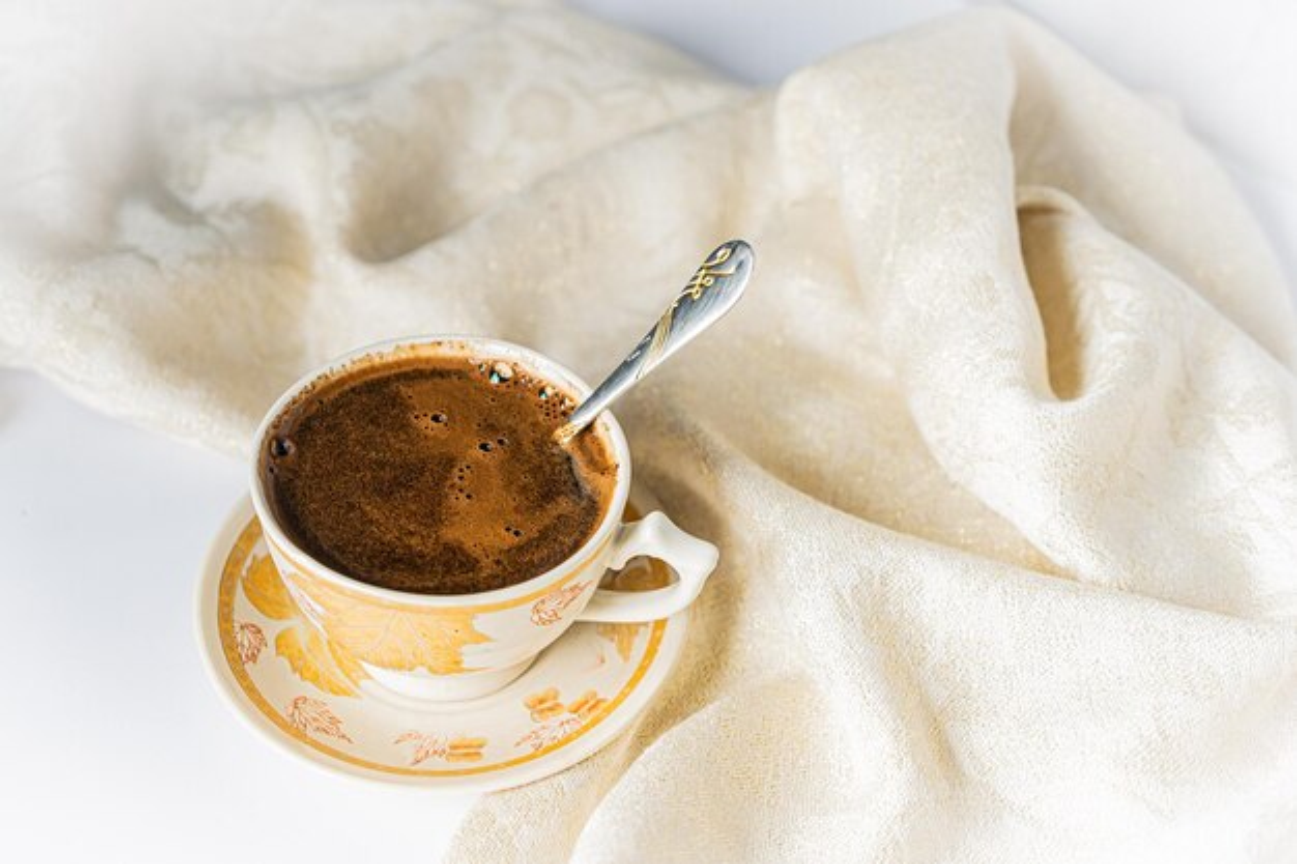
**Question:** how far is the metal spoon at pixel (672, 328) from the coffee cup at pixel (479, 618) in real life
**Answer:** roughly 0.089m

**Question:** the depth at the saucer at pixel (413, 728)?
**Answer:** roughly 0.549m

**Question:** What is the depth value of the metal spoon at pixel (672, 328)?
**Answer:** roughly 0.566m

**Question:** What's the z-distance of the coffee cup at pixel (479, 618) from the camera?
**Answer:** roughly 0.526m

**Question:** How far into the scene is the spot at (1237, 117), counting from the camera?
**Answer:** roughly 0.726m

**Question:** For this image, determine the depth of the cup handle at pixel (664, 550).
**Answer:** roughly 0.554m

